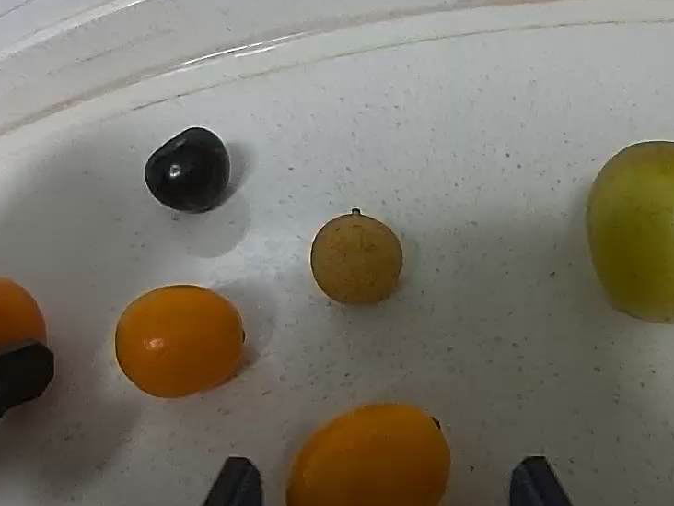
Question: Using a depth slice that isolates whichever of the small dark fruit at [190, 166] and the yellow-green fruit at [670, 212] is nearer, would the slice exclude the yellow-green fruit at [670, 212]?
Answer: no

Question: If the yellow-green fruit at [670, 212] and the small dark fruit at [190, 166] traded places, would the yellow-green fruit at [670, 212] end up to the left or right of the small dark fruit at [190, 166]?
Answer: left

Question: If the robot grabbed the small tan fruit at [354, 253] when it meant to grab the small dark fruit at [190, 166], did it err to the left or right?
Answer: right

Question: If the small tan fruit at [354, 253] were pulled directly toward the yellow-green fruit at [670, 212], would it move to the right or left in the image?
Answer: right

